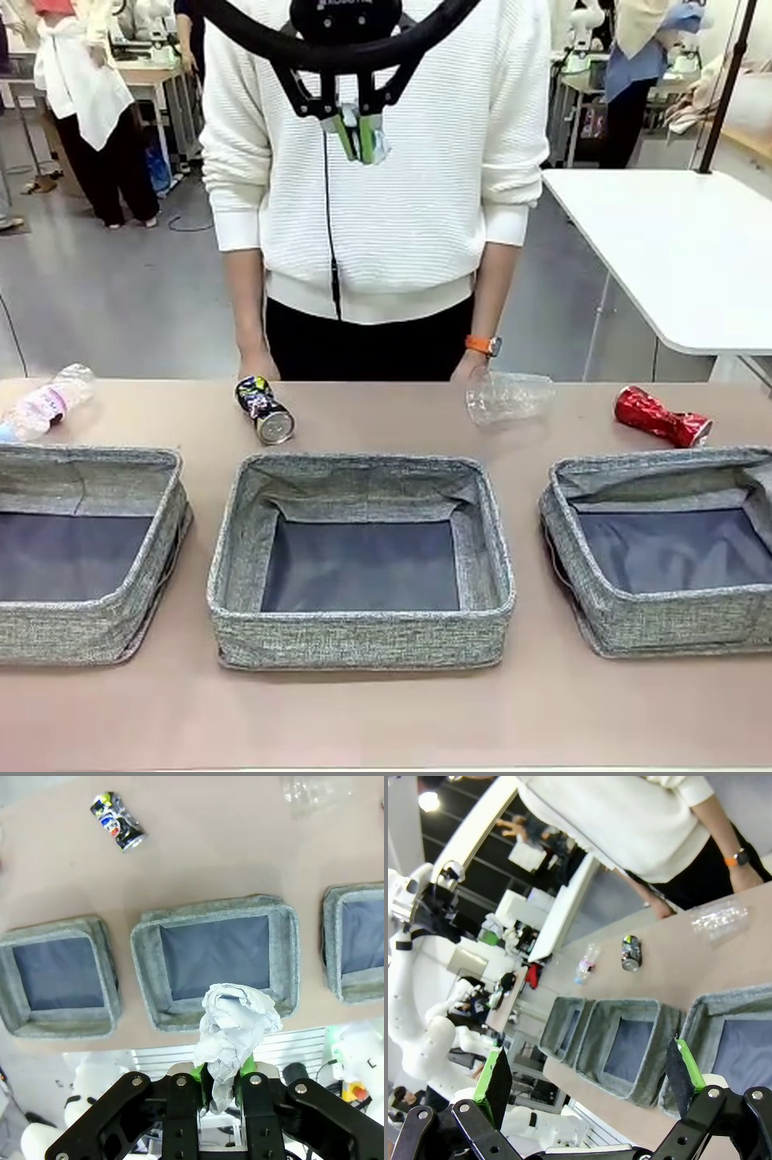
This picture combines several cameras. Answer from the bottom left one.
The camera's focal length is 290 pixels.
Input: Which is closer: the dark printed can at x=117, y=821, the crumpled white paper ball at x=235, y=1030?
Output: Looks like the crumpled white paper ball.
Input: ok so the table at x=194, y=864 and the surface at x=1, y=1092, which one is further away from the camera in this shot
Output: The surface at x=1, y=1092 lies farther out.
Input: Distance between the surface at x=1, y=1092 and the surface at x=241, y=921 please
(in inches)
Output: The distance is about 100.9 inches.
